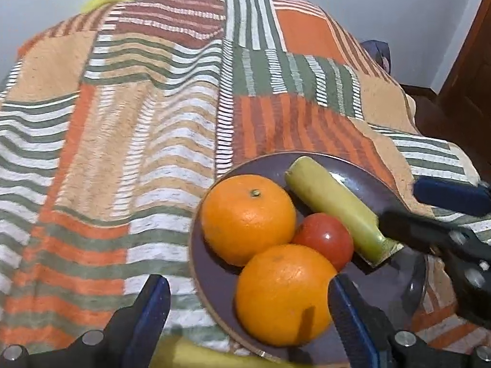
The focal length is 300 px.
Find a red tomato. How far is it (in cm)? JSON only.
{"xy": [325, 237], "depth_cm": 19.4}
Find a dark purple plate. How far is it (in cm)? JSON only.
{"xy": [361, 177], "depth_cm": 27.0}
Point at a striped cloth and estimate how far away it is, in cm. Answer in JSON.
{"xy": [105, 182], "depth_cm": 24.7}
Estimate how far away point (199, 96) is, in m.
0.308
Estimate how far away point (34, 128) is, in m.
0.274
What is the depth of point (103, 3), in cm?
84.5
